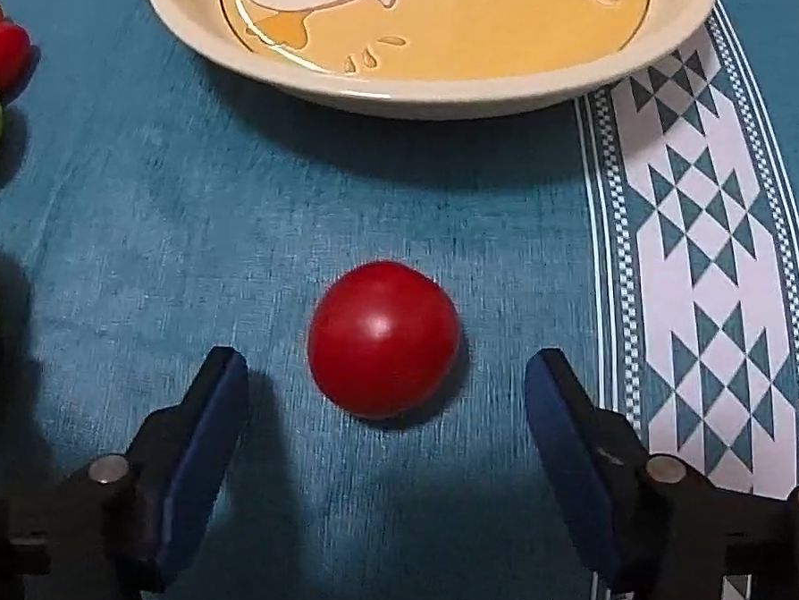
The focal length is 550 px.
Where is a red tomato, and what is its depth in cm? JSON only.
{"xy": [383, 338], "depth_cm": 10.6}
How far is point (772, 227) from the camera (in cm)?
13.0
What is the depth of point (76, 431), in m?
0.123
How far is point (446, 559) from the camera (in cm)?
10.5
